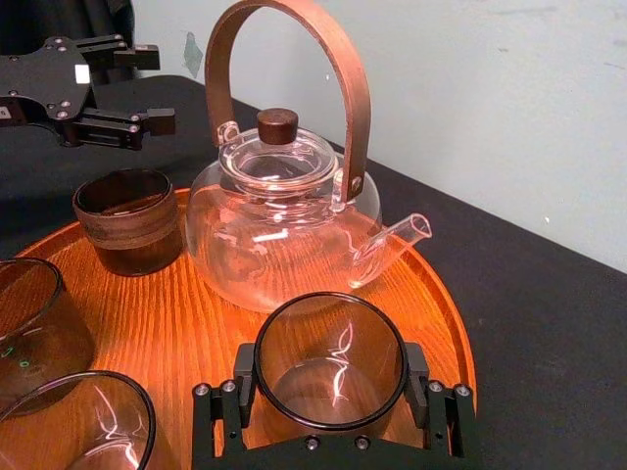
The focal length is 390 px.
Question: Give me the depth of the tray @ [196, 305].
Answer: 27.8 centimeters from the camera.

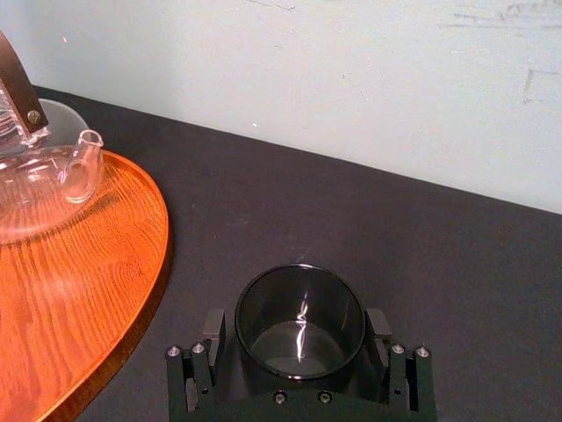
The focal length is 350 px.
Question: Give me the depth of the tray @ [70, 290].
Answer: 24.9 centimeters from the camera.

